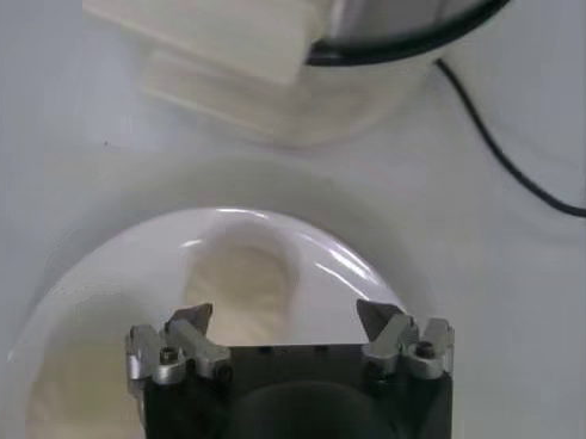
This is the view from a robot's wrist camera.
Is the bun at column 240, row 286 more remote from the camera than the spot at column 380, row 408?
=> yep
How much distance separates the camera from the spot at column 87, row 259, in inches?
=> 11.2 in
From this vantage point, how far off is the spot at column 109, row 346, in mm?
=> 289 mm
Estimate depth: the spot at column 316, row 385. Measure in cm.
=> 12.9 cm
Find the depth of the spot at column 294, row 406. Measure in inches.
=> 4.7 in
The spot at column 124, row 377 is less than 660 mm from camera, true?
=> yep
